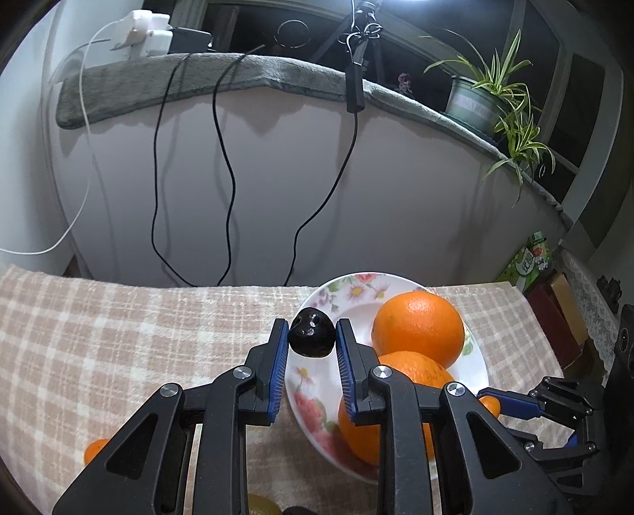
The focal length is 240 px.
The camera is 17 centimeters above the table.
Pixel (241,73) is 17 centimeters above the table.
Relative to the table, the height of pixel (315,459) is 0 centimeters.
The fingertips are 6 centimeters off the table.
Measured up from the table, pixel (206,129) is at 9 centimeters.
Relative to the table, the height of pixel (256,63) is 18 centimeters.
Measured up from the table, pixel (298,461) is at 0 centimeters.
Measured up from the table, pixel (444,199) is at 5 centimeters.
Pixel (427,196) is 4 centimeters above the table.
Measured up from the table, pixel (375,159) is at 8 centimeters.
